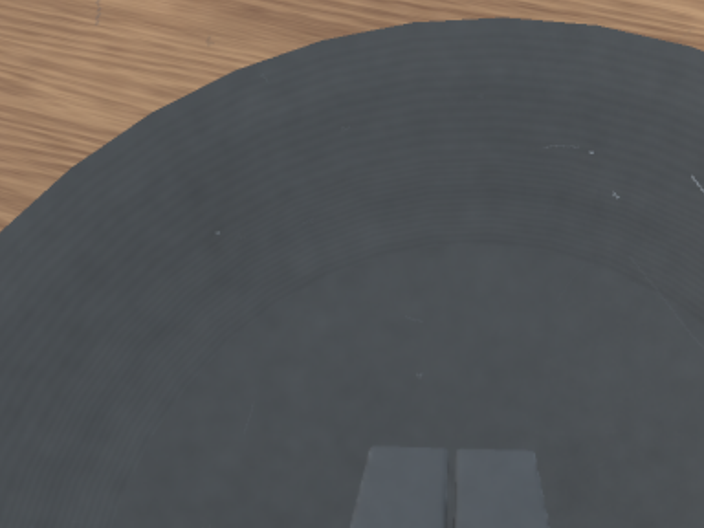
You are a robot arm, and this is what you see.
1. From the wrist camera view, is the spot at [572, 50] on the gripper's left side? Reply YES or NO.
NO
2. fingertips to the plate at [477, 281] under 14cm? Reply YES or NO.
YES
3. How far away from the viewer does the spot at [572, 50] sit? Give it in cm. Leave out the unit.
17.9
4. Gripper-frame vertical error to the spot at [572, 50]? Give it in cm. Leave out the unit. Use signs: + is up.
2.8
